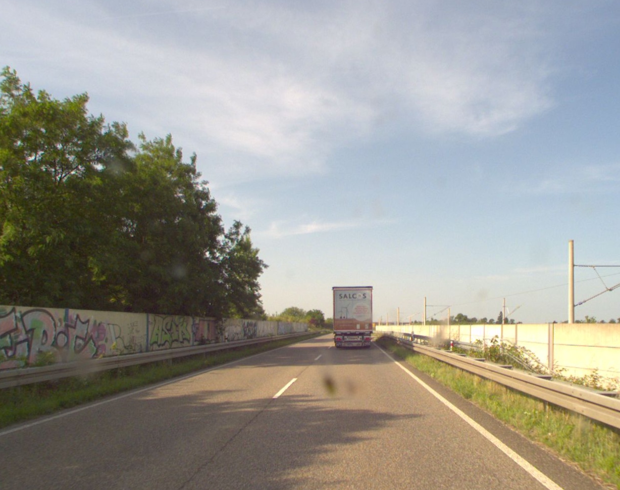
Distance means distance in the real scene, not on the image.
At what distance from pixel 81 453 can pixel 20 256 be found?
1520 cm

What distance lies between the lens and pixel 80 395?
33.2 feet

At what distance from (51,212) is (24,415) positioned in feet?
39.7

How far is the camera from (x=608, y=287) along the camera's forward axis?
996 inches

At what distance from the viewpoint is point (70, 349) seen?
51.2 ft

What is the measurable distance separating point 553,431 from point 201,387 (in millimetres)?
8711

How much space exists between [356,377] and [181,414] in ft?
22.1

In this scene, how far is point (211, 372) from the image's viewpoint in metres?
16.5

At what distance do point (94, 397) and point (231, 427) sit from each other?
193 inches

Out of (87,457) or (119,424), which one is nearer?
(87,457)

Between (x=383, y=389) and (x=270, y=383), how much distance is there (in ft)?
10.6

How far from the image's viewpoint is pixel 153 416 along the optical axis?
812 cm

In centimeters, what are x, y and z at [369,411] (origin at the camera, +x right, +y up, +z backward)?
(105, -286, -815)

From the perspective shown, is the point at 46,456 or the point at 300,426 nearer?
the point at 46,456

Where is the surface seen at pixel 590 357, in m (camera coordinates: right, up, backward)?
(12.48, -4.87, -20.38)

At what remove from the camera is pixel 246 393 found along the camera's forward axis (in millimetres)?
10855

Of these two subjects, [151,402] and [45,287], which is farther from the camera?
[45,287]

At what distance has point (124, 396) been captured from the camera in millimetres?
10842

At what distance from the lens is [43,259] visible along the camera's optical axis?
19.1m

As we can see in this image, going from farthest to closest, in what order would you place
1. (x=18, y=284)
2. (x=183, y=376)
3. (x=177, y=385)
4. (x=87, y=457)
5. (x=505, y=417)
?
(x=18, y=284) > (x=183, y=376) > (x=177, y=385) > (x=505, y=417) > (x=87, y=457)

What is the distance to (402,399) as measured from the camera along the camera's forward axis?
9503 millimetres

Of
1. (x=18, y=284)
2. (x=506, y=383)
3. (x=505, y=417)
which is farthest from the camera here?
(x=18, y=284)

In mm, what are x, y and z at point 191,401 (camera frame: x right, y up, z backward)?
(-2405, -3175, -9825)
